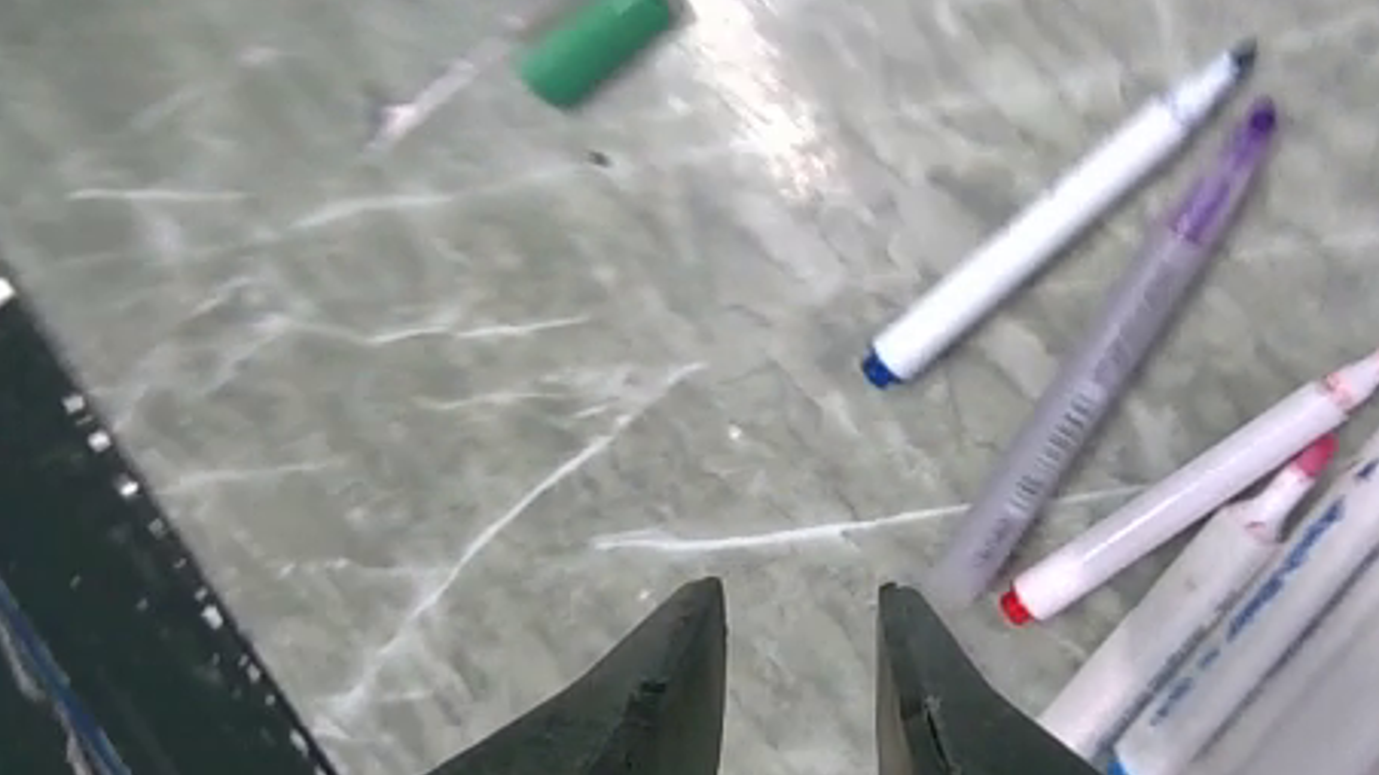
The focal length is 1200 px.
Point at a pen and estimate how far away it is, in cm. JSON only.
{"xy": [1163, 126], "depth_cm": 20.7}
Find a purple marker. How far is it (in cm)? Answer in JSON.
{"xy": [1151, 294], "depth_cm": 21.5}
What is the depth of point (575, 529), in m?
0.265
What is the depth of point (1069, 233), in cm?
21.6
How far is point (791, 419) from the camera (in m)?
0.243
